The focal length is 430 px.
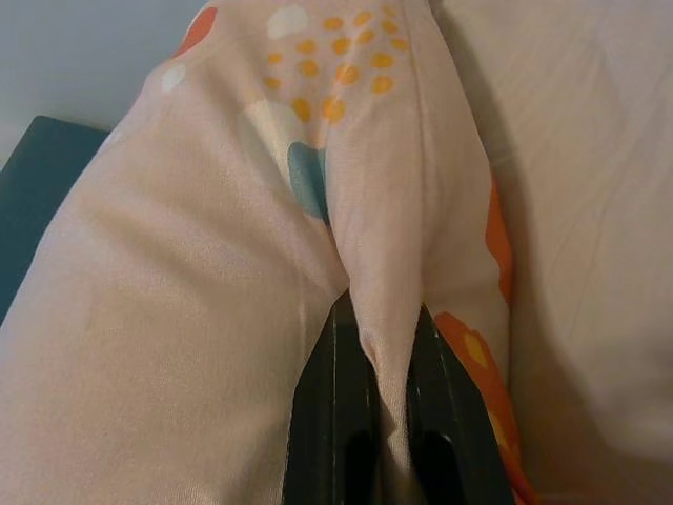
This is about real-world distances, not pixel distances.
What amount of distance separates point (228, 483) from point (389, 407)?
0.035m

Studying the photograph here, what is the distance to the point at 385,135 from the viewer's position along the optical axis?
103mm

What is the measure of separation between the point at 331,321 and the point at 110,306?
5.8 cm

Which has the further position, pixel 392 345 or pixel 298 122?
pixel 298 122

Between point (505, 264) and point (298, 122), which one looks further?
point (505, 264)

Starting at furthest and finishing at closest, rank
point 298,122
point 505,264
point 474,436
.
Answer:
point 505,264, point 298,122, point 474,436

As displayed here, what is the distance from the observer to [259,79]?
129 mm

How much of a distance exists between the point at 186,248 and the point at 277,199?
2.6cm

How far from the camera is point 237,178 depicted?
117mm

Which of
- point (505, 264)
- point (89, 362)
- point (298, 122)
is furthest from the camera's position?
point (505, 264)

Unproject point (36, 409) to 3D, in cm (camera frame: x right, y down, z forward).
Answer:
(-6.6, 3.6, 9.3)

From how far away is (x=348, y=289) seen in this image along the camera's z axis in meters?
0.090

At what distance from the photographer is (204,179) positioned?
12.0cm

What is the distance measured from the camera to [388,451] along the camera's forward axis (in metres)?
0.071

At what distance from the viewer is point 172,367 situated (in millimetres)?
91

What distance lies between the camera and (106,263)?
0.114 metres

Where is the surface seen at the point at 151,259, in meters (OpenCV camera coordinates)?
(-0.048, 0.003, 0.111)

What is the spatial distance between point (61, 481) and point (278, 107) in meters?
0.100

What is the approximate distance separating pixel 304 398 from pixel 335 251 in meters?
0.041

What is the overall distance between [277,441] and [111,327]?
48 mm

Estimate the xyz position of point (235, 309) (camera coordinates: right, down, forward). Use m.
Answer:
(-0.023, 0.014, 0.099)

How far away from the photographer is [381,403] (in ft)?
0.238

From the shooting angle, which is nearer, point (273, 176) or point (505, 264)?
point (273, 176)
